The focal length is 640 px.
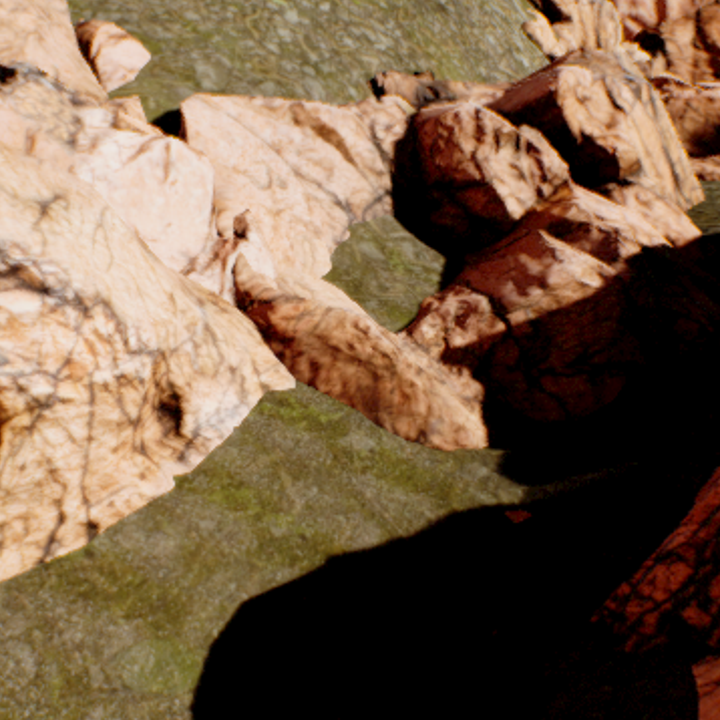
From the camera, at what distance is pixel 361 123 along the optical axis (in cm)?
2563

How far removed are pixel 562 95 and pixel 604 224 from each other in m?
6.40

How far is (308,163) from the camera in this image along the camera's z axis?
23792mm

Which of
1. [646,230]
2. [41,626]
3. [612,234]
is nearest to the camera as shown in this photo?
[41,626]

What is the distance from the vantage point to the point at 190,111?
2121cm

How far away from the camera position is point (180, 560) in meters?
12.6

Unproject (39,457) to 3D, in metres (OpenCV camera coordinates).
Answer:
(-5.74, 1.73, 11.17)

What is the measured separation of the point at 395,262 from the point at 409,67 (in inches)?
599

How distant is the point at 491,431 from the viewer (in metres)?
17.3

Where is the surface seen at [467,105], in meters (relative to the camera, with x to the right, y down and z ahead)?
(4.11, -9.93, 25.25)

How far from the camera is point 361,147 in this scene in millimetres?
25066

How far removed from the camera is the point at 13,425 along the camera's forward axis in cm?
1058

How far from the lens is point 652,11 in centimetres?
6270

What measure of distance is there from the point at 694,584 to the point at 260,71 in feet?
80.8

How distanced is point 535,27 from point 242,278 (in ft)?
124

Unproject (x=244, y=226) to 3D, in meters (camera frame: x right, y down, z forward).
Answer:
(-3.53, -4.03, 19.12)

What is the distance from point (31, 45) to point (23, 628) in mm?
19086

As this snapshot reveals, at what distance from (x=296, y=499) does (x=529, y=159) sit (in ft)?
55.5

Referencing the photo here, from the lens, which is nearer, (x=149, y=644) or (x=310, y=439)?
(x=149, y=644)

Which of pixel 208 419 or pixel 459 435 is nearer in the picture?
pixel 208 419

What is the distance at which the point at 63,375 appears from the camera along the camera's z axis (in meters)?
11.1

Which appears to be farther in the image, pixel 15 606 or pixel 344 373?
pixel 344 373

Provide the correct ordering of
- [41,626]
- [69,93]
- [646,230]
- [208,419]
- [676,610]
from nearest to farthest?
[676,610] → [41,626] → [208,419] → [69,93] → [646,230]
